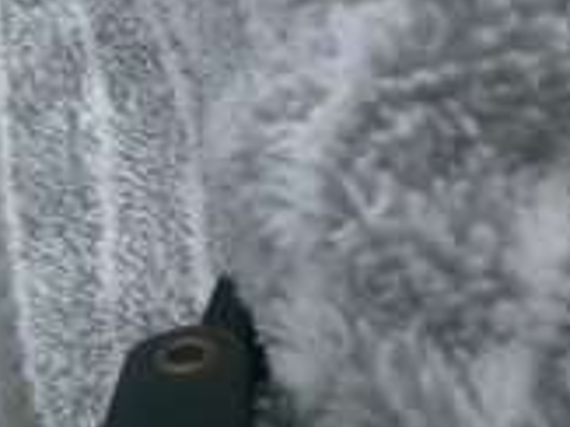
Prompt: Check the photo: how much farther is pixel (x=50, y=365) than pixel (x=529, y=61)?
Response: About 3.4 inches.

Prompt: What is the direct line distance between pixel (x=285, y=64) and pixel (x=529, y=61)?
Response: About 0.9 inches.

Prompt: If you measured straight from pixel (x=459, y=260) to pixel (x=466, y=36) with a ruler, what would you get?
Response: About 0.7 inches.

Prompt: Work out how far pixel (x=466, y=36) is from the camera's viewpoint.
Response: About 2.4 inches.

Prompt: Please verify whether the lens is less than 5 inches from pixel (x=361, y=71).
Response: Yes.

